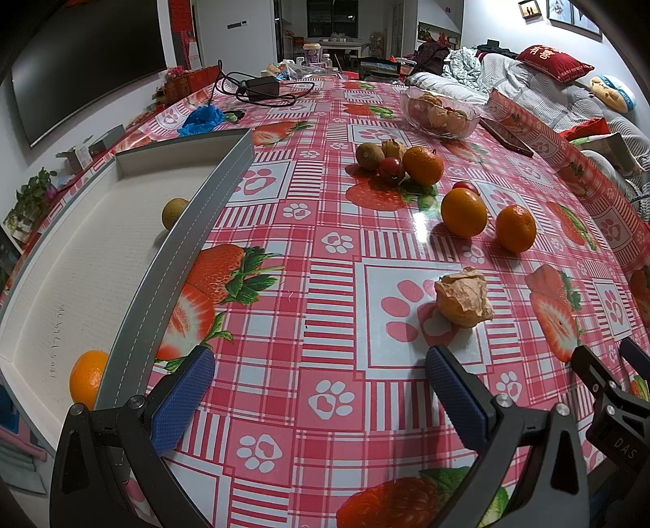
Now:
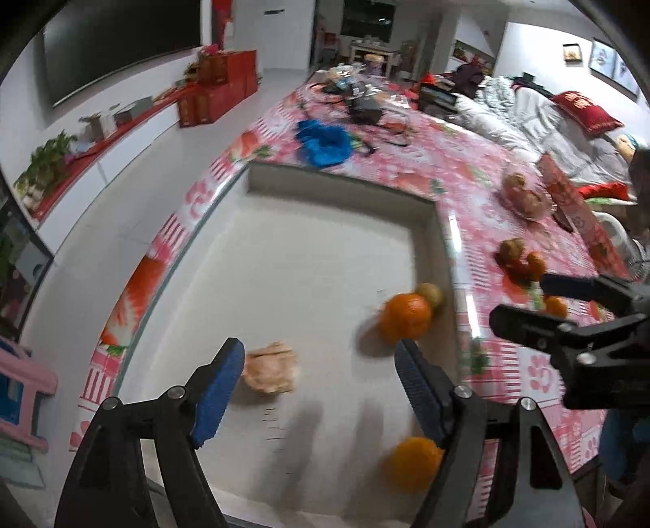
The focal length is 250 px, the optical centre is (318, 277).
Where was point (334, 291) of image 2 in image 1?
[128, 231]
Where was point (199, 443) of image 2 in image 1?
on the gripper
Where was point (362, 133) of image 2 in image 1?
[252, 107]
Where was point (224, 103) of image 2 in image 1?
hidden
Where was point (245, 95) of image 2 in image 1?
hidden
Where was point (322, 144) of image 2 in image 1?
[195, 125]
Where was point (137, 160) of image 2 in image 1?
hidden
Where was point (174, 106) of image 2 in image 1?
hidden
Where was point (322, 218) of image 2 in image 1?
[154, 180]
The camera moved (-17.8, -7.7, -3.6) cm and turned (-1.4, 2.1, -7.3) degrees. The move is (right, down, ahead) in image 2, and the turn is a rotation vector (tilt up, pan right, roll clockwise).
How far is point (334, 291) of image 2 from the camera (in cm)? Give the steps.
Same point in image 1: (128, 231)
Lens distortion: too large to triangulate
Depth by eye: about 19.9 cm
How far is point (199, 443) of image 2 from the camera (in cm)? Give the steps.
Same point in image 1: it moves with the camera, so can't triangulate
Depth by eye: about 5.8 cm
